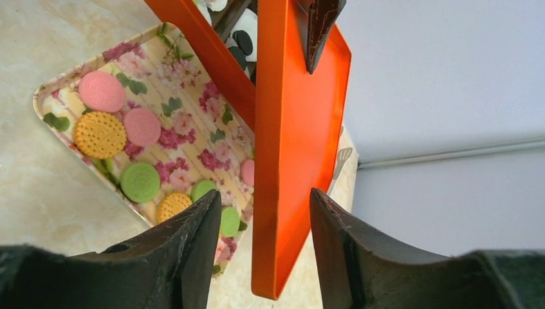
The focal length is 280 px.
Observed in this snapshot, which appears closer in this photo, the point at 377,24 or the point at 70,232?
the point at 70,232

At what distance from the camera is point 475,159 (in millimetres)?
855

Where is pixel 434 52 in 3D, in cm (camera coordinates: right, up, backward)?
(41.0, 25.9, -70.1)

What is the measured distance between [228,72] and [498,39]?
648 millimetres

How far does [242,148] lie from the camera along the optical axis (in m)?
0.47

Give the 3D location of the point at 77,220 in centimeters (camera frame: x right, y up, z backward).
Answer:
(-18.5, -6.2, -26.0)

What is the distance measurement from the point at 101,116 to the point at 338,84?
0.31m

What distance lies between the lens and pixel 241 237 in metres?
0.44

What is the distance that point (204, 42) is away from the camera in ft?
1.25

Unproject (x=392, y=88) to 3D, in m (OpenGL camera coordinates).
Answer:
(0.350, 0.192, -0.807)

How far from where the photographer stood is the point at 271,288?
0.17m

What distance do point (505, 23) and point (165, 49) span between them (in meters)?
0.72

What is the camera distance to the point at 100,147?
274mm

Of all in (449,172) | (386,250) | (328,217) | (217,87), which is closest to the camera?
(386,250)

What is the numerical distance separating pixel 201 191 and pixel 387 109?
0.69 meters

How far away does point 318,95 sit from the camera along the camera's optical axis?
302 mm

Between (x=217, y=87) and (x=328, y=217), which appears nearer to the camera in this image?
(x=328, y=217)

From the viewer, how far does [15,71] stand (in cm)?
24.0

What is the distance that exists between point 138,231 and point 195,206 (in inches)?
9.23

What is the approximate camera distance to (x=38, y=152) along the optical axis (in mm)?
244

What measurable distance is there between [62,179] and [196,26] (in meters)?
0.24

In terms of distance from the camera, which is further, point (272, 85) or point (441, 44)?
point (441, 44)

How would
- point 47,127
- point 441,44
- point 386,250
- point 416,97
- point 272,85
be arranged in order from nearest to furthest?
point 386,250 → point 272,85 → point 47,127 → point 441,44 → point 416,97
